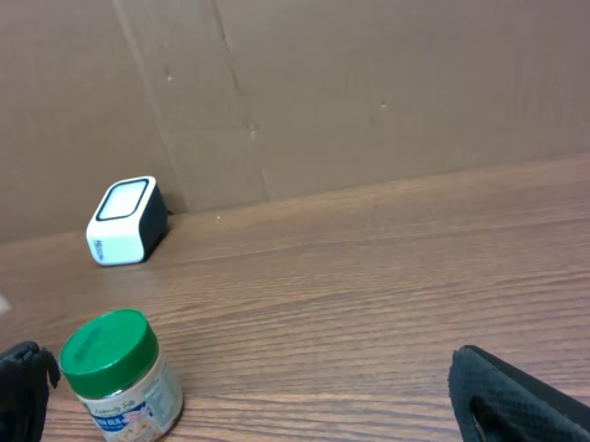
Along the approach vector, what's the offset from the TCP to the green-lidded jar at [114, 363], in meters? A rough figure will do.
0.13 meters

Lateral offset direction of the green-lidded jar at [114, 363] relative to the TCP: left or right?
left

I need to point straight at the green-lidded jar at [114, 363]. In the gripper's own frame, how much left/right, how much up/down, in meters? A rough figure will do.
left: 0.10 meters, then down: 0.13 meters

